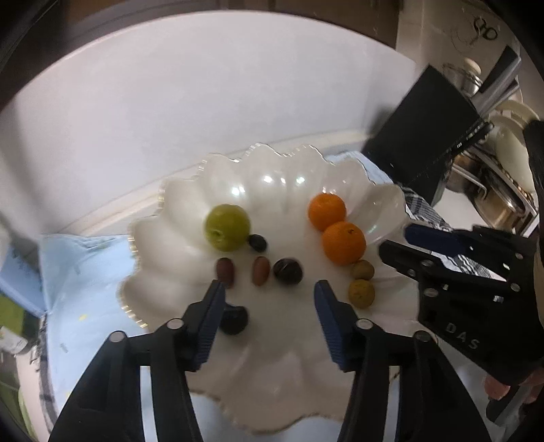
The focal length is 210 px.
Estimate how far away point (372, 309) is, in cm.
17.4
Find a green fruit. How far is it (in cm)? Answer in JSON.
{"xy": [227, 226], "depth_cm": 19.5}
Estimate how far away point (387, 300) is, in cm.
17.4
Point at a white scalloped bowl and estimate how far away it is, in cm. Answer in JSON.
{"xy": [274, 375], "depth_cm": 13.0}
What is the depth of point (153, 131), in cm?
18.1
